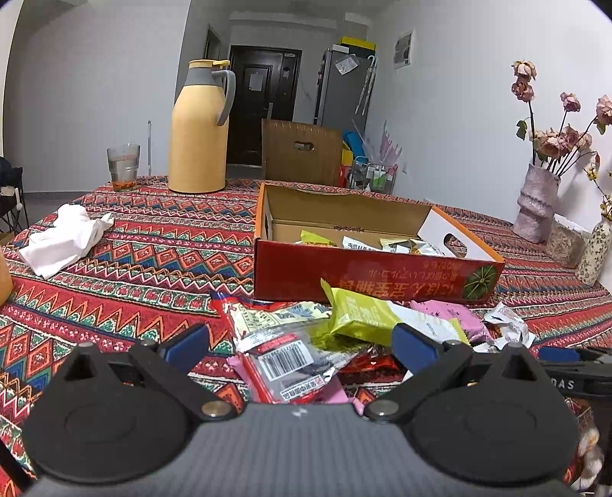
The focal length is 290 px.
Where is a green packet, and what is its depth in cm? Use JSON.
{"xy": [360, 314], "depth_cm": 20.7}
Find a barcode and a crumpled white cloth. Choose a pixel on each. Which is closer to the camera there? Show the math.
Barcode: at (285, 363), depth: about 16.8 cm
Crumpled white cloth: at (63, 239), depth: about 28.3 cm
Depths: 16.8 < 28.3
Closer to the camera: barcode
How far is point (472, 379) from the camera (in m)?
0.080
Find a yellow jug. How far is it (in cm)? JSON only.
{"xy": [199, 130], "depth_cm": 54.6}
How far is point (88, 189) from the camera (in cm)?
251.4
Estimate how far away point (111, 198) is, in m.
0.527
